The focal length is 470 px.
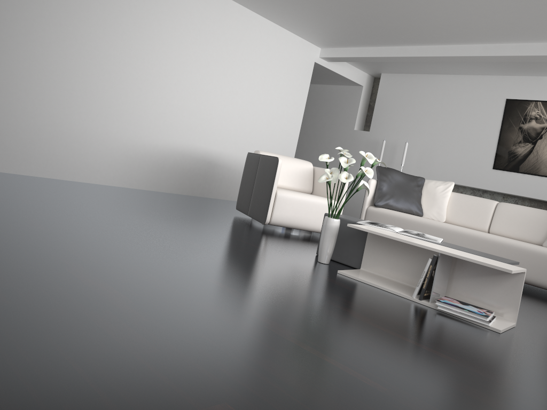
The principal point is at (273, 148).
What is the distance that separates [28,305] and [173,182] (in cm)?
421

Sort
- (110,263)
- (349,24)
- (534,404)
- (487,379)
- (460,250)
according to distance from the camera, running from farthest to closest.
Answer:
(349,24) → (460,250) → (110,263) → (487,379) → (534,404)

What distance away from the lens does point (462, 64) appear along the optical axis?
6.51m

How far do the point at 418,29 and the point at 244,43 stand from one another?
2.17m

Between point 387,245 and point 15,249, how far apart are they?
2.14 meters

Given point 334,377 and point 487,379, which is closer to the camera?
point 334,377

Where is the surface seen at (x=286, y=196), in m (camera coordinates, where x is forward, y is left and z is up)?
(4.18, -0.12, -0.42)

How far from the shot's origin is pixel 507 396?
5.01 feet

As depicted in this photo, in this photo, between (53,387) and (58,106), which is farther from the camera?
(58,106)

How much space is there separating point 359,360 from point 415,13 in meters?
4.30

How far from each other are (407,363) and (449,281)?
1290 millimetres

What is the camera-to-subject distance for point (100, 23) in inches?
187

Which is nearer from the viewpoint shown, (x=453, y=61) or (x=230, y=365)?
(x=230, y=365)

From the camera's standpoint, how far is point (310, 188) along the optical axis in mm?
4901

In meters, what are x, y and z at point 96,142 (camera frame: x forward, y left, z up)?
(4.87, 1.83, 0.06)

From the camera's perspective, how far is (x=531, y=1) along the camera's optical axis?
4.21 metres

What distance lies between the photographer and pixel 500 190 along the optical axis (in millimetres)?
6401

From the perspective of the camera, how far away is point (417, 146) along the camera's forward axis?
24.1 feet

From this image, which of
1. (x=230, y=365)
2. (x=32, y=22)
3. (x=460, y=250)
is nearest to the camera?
(x=230, y=365)

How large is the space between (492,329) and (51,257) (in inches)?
82.7

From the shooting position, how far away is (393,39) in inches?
240

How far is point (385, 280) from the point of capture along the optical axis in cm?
296

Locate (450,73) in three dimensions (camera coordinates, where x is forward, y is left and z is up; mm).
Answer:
(7103, -2666, 1136)
